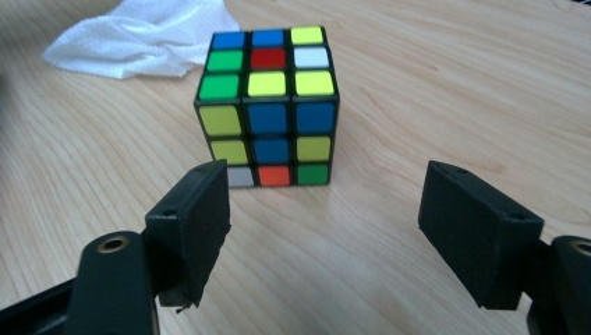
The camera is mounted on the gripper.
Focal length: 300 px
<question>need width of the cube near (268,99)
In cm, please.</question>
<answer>approx. 5.5 cm</answer>
